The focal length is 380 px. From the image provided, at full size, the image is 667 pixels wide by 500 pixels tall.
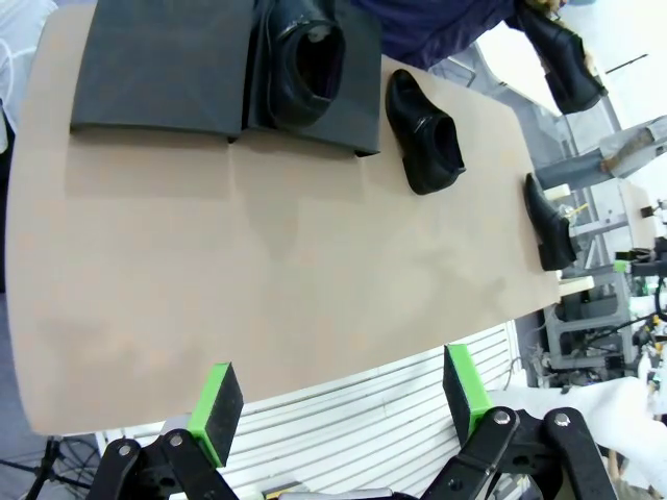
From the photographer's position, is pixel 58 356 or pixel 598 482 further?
pixel 58 356

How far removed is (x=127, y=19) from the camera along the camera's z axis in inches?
13.37

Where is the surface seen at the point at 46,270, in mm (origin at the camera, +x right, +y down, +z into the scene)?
(-333, 15, 339)

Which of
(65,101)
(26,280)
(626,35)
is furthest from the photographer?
(626,35)

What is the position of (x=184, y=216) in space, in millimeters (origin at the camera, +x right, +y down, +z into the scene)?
(-193, -51, 447)

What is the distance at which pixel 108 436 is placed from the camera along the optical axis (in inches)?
17.56

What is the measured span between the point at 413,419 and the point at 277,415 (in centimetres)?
31.8

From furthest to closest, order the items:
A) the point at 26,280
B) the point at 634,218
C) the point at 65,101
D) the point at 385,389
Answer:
the point at 634,218, the point at 385,389, the point at 65,101, the point at 26,280

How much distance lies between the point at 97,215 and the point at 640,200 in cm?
307.7

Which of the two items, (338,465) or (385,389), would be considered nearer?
(338,465)

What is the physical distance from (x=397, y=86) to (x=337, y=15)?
22.3 cm

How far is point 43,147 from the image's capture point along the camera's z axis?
1.151 ft

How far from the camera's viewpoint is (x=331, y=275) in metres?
0.552

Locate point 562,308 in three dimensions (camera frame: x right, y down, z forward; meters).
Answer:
(1.727, 0.400, 2.542)

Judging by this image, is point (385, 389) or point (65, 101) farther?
point (385, 389)

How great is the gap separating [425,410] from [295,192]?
559 mm

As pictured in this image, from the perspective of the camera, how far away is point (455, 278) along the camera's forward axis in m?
0.703

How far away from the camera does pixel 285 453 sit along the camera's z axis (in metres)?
0.593

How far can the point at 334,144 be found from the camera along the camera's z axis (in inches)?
20.72

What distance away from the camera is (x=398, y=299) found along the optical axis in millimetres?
614

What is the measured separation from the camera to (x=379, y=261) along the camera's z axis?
1.990ft

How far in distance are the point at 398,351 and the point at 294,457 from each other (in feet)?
0.876

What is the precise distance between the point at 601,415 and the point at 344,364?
23.61 inches
